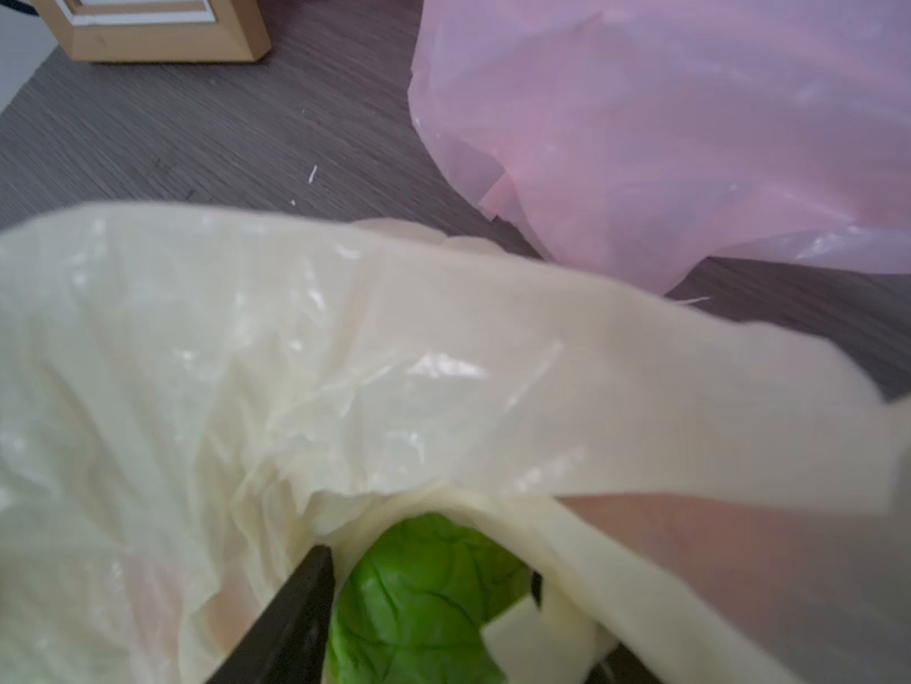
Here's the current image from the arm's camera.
Input: Aligning with the green fruit at 415,622. Lateral correction? Vertical correction? Measure in millimeters.
Output: Left: 7 mm and down: 1 mm.
Input: Could you estimate how far the green fruit at 415,622 is from the camera?
A: 155 mm
B: 85 mm
Output: B
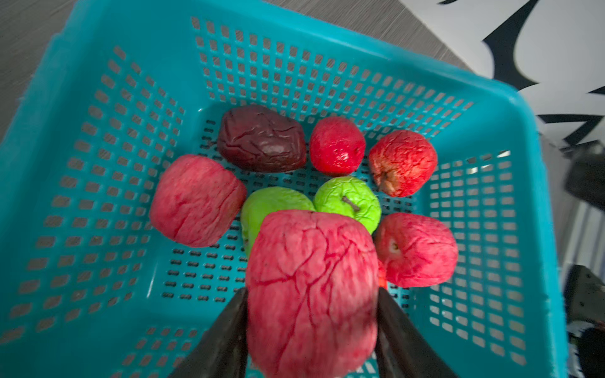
Input: Aligning with the teal basket at 98,164. Lateral correction? Vertical correction?
A: right: 136 mm and down: 36 mm
B: left: 136 mm and down: 36 mm
C: right: 136 mm and up: 36 mm
D: left: 136 mm and up: 36 mm
Output: D
Input: Could you estimate how far the wrinkled pink-red apple at 311,295 is from the camera?
A: 8 mm
B: 71 mm
C: 16 mm
D: 34 mm
Output: B
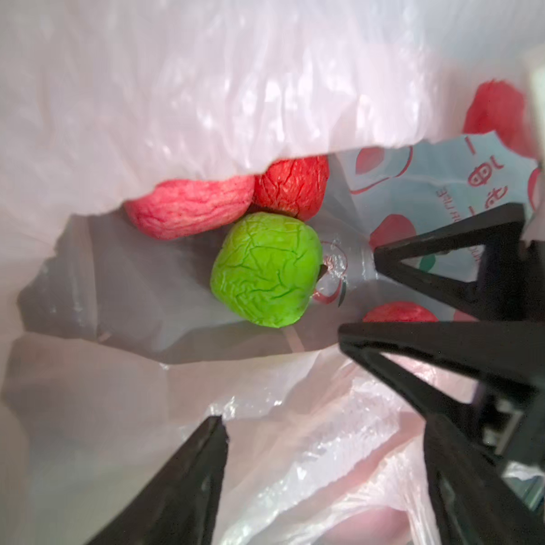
Input: Aligning with the wrinkled green apple at 267,269. Lateral correction? Vertical correction?
A: left: 24 mm and up: 16 mm
B: right: 24 mm and up: 16 mm
Output: A
Input: Could you estimate how far the wrinkled green apple at 267,269 is from the camera?
A: 248 mm
B: 154 mm
Output: B
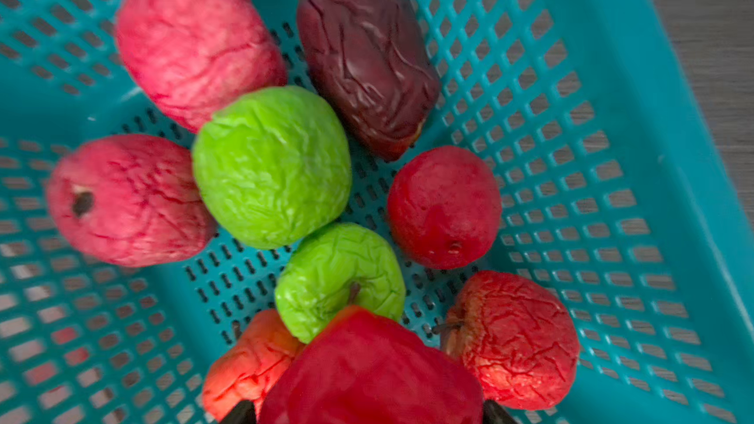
Input: Aligning with the teal basket at 625,162. Lateral correction? Vertical correction?
A: right: 80 mm and up: 68 mm
B: left: 80 mm and up: 68 mm
C: left: 80 mm and down: 68 mm
D: right: 80 mm and down: 68 mm
Output: A
Input: Could you estimate how far the wrinkled dark red apple at 371,413 is from the camera?
A: 15 mm
B: 71 mm
C: 25 mm
D: 43 mm
Output: B
